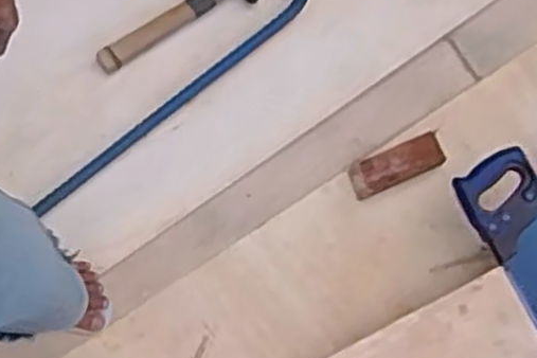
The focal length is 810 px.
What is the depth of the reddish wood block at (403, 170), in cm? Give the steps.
Endpoints: (351, 185), (441, 145)
Real size ≈ 16.9 cm
Size in pixels = √((441 − 351)² + (185 − 145)²) = 98 px
Depth = focal length × real size ÷ size in pixels = 810 × 16.9 ÷ 98 = 139.7 cm
